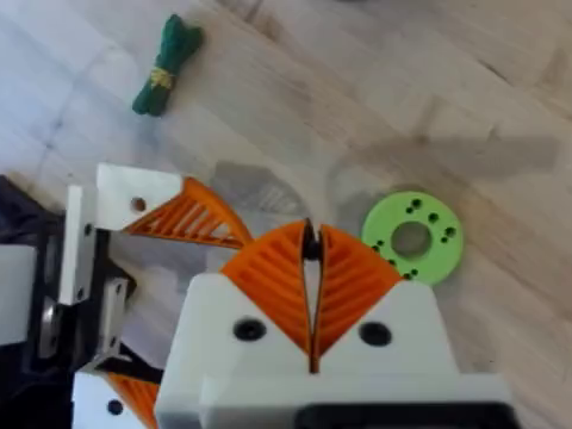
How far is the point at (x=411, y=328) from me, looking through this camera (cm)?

12.0

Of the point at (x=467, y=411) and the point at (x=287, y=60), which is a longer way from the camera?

point at (x=287, y=60)

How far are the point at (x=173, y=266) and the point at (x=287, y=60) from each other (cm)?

23.8

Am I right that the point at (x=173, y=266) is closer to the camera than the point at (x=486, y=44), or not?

no

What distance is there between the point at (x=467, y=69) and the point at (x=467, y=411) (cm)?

35.6

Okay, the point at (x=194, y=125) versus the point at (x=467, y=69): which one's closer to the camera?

point at (x=467, y=69)

